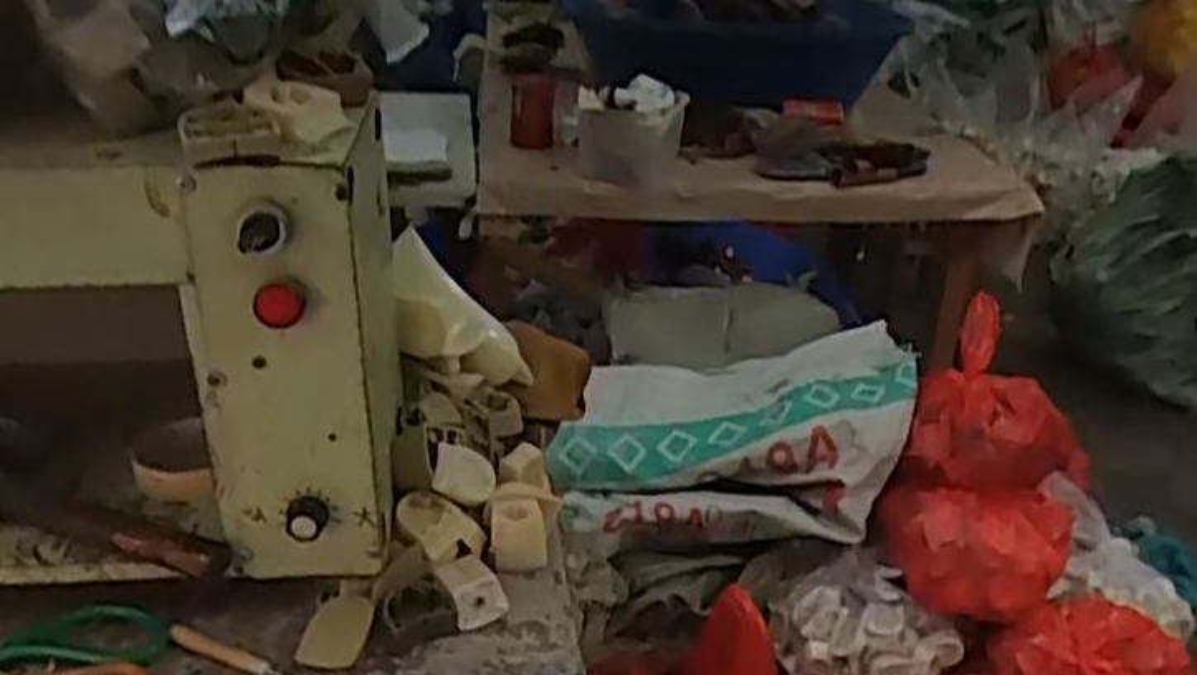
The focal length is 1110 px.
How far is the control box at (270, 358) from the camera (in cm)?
72.1
